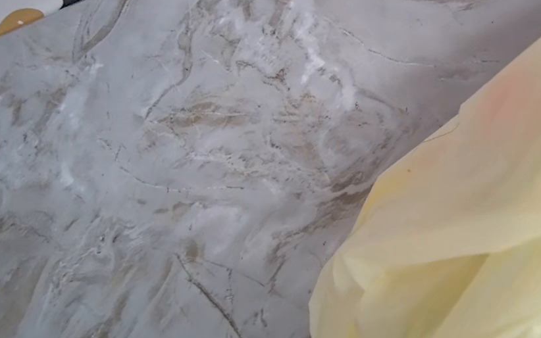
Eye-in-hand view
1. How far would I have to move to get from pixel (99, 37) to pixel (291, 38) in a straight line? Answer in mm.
~181mm
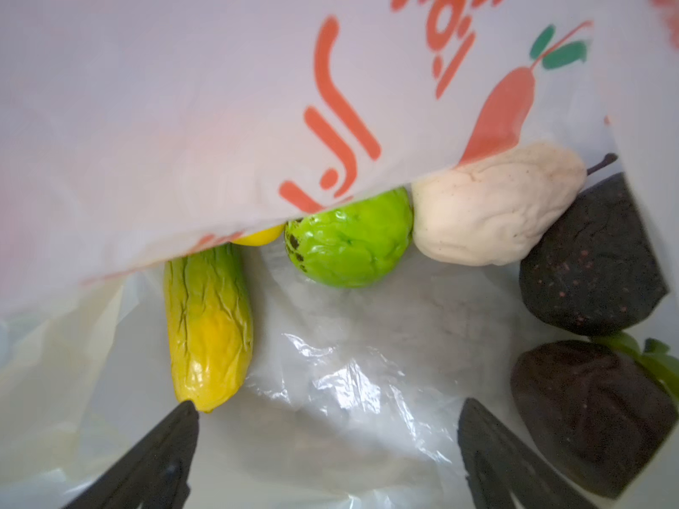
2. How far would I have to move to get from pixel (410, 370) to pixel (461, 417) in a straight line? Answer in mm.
~87mm
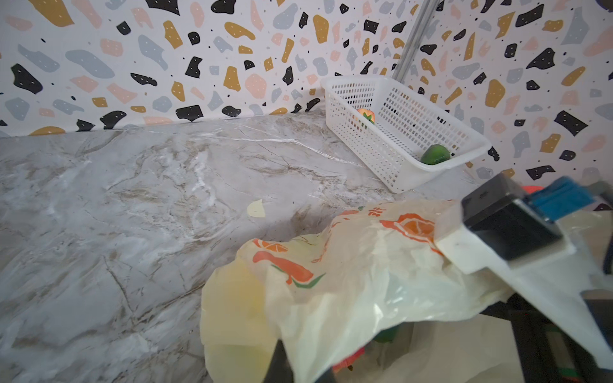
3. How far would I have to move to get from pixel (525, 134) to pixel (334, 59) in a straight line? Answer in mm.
~512mm
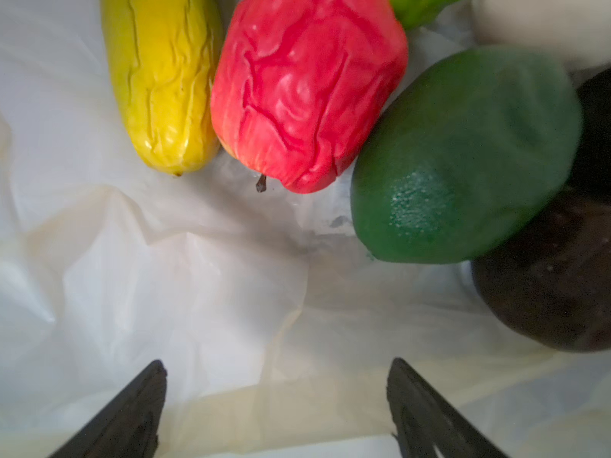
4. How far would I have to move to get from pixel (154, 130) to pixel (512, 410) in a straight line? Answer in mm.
~222mm
